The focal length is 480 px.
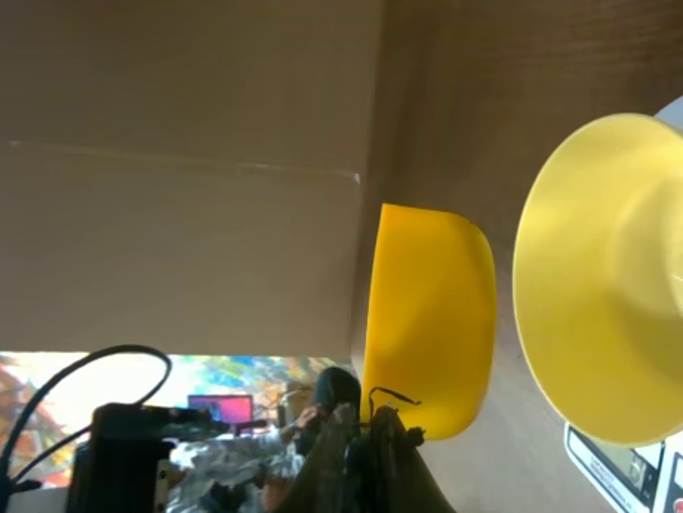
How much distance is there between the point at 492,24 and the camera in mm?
442

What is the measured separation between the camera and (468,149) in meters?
0.488

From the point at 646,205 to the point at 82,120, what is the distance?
0.906m

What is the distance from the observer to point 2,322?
0.944 meters

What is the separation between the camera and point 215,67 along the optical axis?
864mm

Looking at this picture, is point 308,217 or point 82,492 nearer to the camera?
point 82,492

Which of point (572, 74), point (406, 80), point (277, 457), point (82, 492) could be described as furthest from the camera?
point (277, 457)

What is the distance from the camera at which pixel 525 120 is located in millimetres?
382

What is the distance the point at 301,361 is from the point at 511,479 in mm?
2520

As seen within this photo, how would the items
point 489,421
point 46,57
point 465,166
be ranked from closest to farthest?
1. point 489,421
2. point 465,166
3. point 46,57

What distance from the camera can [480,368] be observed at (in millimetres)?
107

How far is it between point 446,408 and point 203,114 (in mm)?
874

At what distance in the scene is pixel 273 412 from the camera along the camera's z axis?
281.3 centimetres

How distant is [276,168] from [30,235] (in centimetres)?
46.1

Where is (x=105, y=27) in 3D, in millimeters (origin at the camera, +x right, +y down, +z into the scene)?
(-393, -384, 822)

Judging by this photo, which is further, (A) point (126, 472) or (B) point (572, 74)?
(B) point (572, 74)

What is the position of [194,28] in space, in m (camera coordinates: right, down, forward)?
(-0.252, -0.393, 0.841)

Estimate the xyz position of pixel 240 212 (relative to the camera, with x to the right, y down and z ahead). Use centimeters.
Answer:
(-19.4, -8.5, 95.0)

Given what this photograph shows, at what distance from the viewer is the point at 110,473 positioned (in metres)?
0.294

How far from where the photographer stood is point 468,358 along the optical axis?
10.6cm

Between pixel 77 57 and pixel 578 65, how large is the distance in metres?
0.820

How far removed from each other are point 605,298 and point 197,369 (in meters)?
2.757
